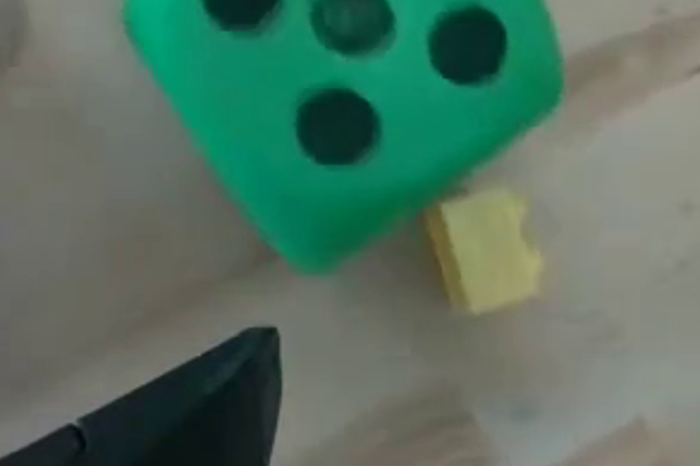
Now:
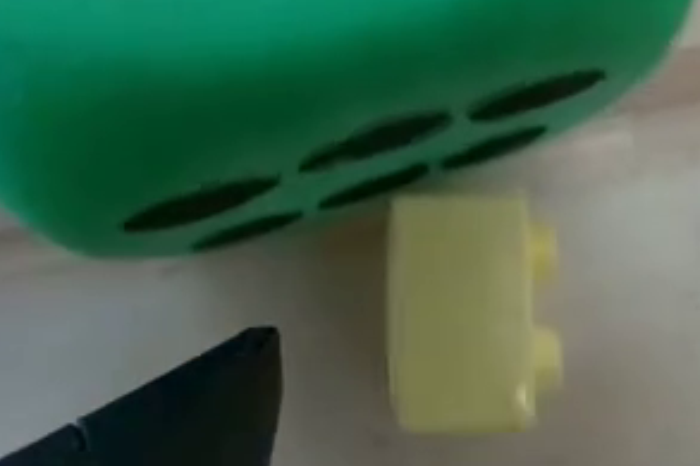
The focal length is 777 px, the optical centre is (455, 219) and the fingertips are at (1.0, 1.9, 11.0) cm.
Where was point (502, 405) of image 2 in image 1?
[522, 292]
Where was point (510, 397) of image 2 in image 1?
[524, 288]
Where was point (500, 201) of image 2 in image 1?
[493, 192]
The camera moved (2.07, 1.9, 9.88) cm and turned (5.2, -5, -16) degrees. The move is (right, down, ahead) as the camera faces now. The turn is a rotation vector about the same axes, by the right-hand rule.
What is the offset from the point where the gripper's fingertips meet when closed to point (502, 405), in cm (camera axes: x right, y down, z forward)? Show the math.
Same point in image 1: (522, 292)
Lens distortion: small
Without the rotation = (522, 292) rotated by (-5.2, 5, 16) degrees = (558, 390)
Shift in x = 558 - 502 = 56 px
Pixels from centre = 558 - 455 = 103 px
Depth = (focal length × move right - pixels from centre × move ahead) / shift = (777 × 2.07 - 103 × 9.88) / 56 = (1608.39 - 1017.64) / 56 = 590.75 / 56 = 10.5 cm
Right of the camera = (x - centre x) × depth / focal length = (502 - 455) × 10.5 / 777 = 0.6 cm
Down from the camera = (y - centre y) × depth / focal length = (405 - 219) × 10.5 / 777 = 2.5 cm
From the fingertips = (right, down, depth) - fingertips = (0.6, 2.5, 10.5) - (1.0, 1.9, 11.0) = (-0.4, 0.6, -0.5) cm
Between the fingers? yes
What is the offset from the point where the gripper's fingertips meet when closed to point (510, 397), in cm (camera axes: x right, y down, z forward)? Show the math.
Same point in image 1: (524, 288)
Lens distortion: small
Without the rotation = (524, 288) rotated by (-5.2, 5, 16) degrees = (561, 386)
Shift in x = 561 - 510 = 51 px
Pixels from centre = 561 - 455 = 106 px
Depth = (focal length × move right - pixels from centre × move ahead) / shift = (777 × 2.07 - 106 × 9.88) / 51 = (1608.39 - 1047.28) / 51 = 561.11 / 51 = 11.0 cm
Right of the camera = (x - centre x) × depth / focal length = (510 - 455) × 11.0 / 777 = 0.8 cm
Down from the camera = (y - centre y) × depth / focal length = (397 - 219) × 11.0 / 777 = 2.5 cm
From the fingertips = (right, down, depth) - fingertips = (0.8, 2.5, 11.0) - (1.0, 1.9, 11.0) = (-0.2, 0.6, 0.0) cm
Between the fingers? yes
